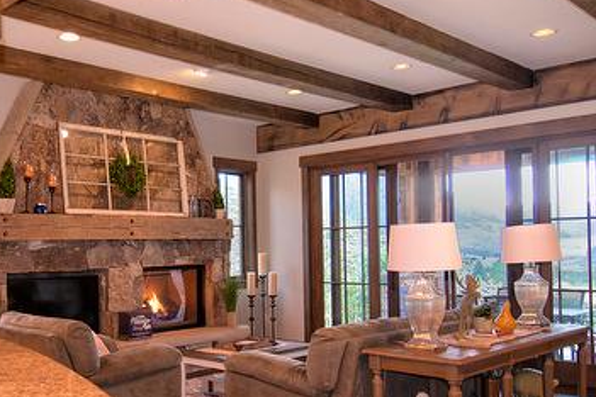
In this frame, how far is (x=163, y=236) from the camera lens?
6.96 m

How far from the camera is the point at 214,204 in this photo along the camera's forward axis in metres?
7.83

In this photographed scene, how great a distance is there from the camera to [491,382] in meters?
4.40

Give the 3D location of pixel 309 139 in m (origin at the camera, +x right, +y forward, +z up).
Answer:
(0.10, 8.38, 0.69)

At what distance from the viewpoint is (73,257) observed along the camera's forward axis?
20.6 ft

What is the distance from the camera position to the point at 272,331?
8265 mm

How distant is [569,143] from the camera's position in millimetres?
6697

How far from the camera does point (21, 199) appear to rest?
19.2ft

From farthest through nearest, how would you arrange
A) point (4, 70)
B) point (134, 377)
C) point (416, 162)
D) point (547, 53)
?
point (416, 162) → point (547, 53) → point (4, 70) → point (134, 377)

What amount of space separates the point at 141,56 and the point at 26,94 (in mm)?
1323

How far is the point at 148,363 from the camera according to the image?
13.9 feet

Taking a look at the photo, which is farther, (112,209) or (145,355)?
(112,209)

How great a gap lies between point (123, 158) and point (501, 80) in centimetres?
358

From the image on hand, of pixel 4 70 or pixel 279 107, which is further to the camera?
pixel 279 107

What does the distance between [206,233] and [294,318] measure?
5.67ft

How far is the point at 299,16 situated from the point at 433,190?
11.7ft

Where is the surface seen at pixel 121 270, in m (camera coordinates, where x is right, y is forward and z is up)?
(-1.78, 6.71, -0.73)

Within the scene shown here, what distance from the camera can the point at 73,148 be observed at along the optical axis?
644 cm

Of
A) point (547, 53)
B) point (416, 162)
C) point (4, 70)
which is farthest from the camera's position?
point (416, 162)

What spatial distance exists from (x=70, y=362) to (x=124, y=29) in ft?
7.49

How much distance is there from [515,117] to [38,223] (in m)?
4.56

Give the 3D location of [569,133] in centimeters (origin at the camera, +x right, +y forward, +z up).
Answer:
(234, 665, 57)

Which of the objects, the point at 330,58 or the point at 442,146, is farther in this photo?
the point at 442,146
